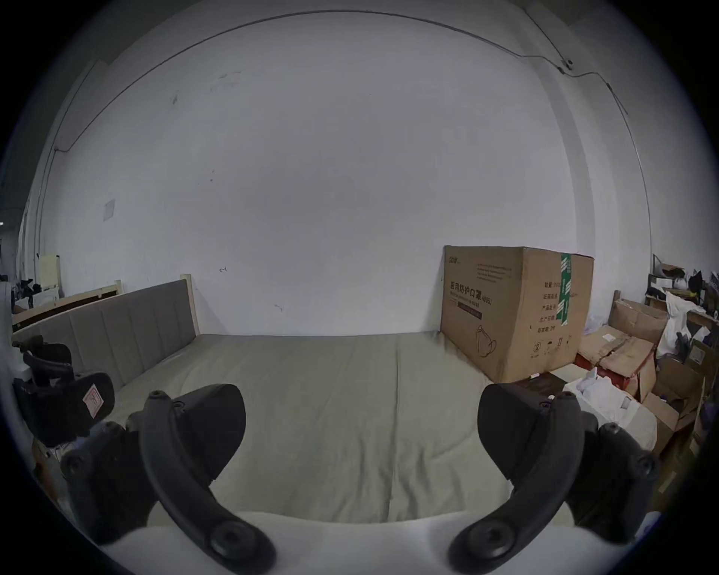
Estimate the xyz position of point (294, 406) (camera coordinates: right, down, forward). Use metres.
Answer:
(-0.197, 0.360, 0.566)

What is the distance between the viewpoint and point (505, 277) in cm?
62.0

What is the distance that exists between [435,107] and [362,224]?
879 mm

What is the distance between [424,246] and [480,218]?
39.7cm

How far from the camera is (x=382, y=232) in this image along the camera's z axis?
3.509 feet

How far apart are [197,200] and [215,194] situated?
138 mm

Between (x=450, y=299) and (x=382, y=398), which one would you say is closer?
(x=382, y=398)

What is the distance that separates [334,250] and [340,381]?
0.642 metres

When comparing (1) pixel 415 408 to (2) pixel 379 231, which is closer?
(1) pixel 415 408

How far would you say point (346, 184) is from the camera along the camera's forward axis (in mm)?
1012

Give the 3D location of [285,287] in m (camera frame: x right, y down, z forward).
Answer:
(-0.395, -0.004, 1.088)

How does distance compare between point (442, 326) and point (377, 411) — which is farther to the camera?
point (442, 326)

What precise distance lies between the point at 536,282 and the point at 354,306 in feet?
2.793

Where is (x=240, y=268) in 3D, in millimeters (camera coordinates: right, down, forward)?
(-656, -105, 1053)

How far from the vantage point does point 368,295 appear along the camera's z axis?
1122 millimetres

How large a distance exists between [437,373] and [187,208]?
157.9 centimetres

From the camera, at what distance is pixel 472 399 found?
560 mm

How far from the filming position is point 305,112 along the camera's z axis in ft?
2.977

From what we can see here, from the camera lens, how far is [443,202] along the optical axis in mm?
1046

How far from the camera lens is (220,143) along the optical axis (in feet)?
2.950

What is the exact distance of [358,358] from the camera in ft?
2.894
